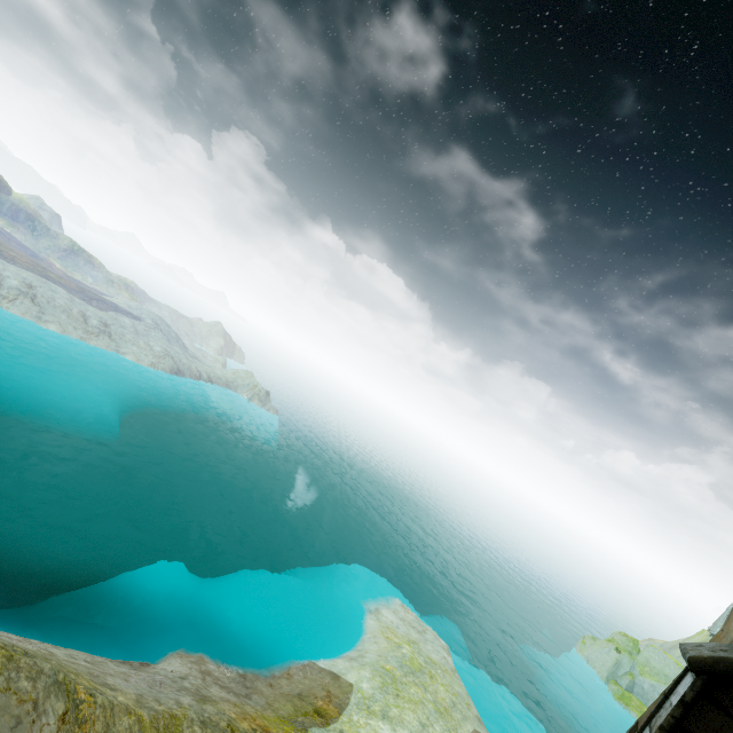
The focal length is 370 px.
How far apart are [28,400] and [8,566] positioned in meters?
12.0

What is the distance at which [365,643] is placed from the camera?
20.0 meters

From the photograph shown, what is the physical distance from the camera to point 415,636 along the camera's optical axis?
23.0 metres

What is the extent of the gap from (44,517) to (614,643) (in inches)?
2174

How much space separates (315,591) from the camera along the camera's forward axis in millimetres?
23688

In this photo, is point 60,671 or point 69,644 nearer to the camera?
point 60,671

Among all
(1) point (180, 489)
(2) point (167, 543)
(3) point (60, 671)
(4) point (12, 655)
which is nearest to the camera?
(4) point (12, 655)

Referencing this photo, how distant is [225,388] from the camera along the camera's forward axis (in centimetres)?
5853

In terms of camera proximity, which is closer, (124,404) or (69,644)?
(69,644)

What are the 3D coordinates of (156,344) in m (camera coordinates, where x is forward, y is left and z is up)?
(49.50, 28.39, 3.02)

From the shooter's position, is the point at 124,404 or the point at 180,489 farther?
the point at 180,489

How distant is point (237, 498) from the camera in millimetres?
48438

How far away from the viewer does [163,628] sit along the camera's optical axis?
15242mm

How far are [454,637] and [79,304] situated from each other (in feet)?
173

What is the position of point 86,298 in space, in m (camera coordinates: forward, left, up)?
(45.56, 34.81, 8.47)

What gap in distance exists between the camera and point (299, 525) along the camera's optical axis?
49.5 metres

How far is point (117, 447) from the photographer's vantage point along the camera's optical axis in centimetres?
3409

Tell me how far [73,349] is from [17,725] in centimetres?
4201

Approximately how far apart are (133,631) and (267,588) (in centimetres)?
776

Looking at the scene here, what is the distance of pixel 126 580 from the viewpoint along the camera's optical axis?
1758 centimetres

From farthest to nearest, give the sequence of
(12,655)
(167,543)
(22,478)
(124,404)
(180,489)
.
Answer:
1. (180,489)
2. (124,404)
3. (167,543)
4. (22,478)
5. (12,655)

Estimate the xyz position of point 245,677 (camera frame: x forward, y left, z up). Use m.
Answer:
(14.05, 4.63, -11.92)

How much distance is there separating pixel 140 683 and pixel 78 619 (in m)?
8.80
